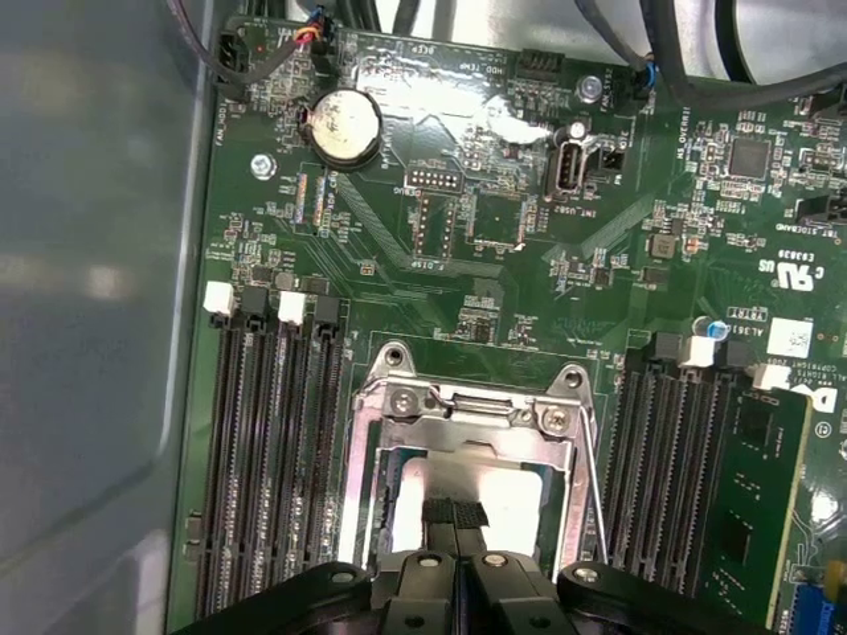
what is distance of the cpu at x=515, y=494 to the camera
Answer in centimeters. 15.9 cm
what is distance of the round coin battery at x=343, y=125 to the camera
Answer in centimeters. 15.4 cm
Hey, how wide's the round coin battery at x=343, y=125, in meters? 0.024 m
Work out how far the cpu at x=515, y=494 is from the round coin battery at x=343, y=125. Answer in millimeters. 122 mm
